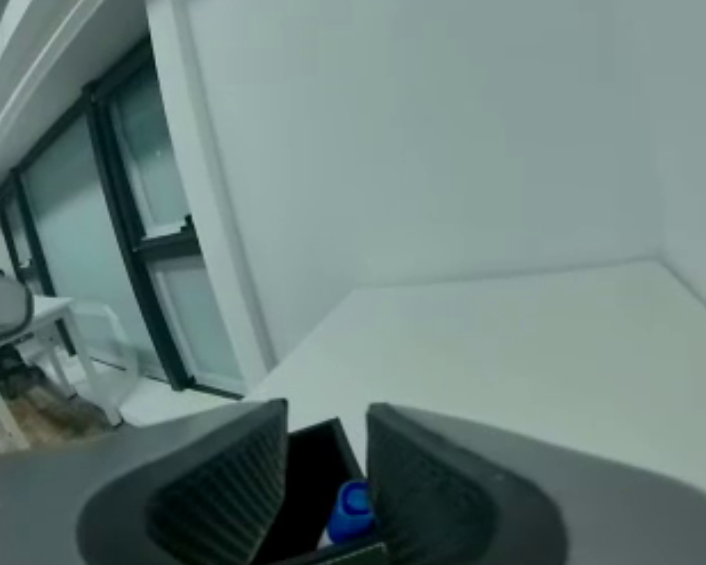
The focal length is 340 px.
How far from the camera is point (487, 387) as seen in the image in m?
0.380

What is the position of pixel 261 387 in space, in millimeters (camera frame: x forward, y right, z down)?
(472, -126, 150)

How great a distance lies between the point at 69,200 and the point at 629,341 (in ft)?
8.711

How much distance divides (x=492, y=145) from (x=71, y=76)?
5.857 ft

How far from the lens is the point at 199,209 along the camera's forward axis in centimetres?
85.9

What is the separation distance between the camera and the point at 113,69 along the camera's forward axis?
1178mm

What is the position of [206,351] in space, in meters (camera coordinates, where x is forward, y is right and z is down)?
(1.694, -0.747, 0.368)

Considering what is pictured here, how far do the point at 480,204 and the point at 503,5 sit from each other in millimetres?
361

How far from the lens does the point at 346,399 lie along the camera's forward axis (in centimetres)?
42.4

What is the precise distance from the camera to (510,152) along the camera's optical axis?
55.5cm

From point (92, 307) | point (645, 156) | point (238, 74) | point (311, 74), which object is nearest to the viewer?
point (645, 156)

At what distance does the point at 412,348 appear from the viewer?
0.493 m

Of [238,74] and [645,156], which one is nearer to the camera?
[645,156]

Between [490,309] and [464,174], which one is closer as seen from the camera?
[490,309]

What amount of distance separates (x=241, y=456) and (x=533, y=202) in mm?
629

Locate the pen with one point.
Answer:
(346, 513)

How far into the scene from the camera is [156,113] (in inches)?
49.28

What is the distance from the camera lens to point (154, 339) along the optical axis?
1699 millimetres
